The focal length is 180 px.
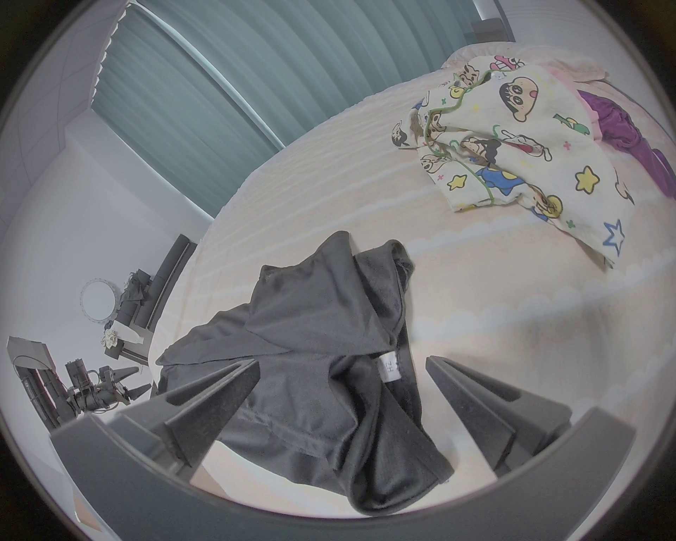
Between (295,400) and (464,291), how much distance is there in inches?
6.37

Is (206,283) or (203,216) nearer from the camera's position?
(206,283)

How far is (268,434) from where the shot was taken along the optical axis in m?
0.127

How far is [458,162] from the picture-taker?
0.529 feet

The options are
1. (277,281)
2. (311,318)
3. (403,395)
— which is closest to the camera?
(403,395)

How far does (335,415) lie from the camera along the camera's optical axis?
111 millimetres

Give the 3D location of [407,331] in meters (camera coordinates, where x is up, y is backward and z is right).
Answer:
(-0.046, -0.130, 0.054)

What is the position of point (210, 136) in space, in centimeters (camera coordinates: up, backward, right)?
(127.3, -127.3, -119.8)

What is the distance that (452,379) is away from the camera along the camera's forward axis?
0.063 metres

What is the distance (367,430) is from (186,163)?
249.5 centimetres

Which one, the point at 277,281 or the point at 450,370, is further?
the point at 277,281

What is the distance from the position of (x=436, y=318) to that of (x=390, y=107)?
0.651 meters

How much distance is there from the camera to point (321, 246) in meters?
0.215

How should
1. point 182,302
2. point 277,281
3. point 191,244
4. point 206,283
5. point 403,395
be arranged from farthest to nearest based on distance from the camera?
point 191,244, point 182,302, point 206,283, point 277,281, point 403,395

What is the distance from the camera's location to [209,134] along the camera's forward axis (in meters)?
1.247

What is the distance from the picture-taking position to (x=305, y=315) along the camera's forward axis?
16.4cm

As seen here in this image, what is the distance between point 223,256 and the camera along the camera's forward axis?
48.8cm

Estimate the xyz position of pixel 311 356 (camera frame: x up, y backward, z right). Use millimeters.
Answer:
(-73, -147, -21)

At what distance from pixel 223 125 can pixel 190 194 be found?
109.0 centimetres

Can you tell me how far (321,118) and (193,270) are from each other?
1.373m

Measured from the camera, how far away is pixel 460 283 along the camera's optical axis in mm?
125

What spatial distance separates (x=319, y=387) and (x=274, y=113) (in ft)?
5.735
